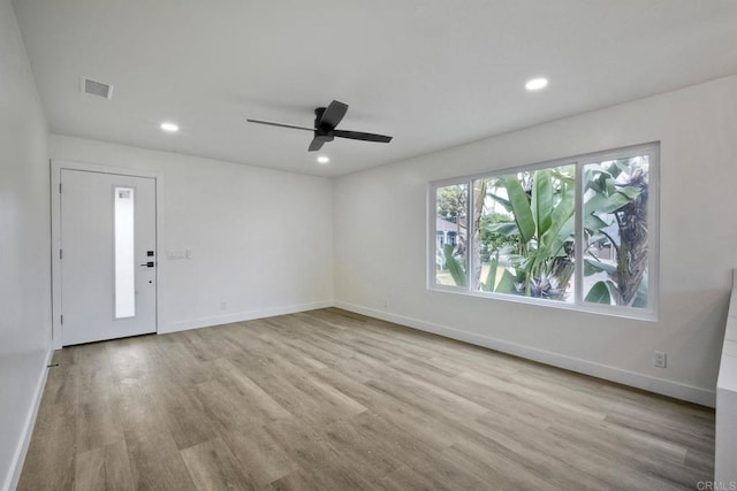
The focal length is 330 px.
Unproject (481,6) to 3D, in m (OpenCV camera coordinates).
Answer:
(0.64, -1.36, 1.86)

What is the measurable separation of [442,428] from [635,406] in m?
1.69

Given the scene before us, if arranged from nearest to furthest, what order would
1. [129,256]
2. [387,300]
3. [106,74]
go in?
[106,74] → [129,256] → [387,300]

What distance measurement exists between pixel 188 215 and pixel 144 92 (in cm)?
241

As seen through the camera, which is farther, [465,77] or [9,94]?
[465,77]

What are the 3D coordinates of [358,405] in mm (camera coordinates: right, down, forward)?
(-81, 1328, 2723)

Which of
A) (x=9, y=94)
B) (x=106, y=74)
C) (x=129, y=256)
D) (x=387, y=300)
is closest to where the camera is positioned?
(x=9, y=94)

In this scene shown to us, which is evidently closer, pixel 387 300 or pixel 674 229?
pixel 674 229

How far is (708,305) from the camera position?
8.88 feet

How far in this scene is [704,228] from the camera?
8.98 feet

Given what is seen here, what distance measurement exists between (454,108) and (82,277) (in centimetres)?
495

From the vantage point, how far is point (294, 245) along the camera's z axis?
20.5ft

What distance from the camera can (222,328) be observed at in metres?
5.09

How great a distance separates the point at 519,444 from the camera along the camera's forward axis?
7.20 ft

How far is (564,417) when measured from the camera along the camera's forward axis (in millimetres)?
2521

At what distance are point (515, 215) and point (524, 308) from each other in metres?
1.12

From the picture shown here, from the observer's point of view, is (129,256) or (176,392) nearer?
(176,392)

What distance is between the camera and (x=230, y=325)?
17.1ft

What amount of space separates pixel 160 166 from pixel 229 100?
243cm

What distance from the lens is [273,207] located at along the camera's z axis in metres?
5.94

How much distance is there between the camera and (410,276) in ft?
17.1

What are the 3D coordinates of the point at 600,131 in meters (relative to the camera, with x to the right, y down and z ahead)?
(2.30, -1.13, 3.26)

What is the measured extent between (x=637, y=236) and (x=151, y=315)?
6015 mm
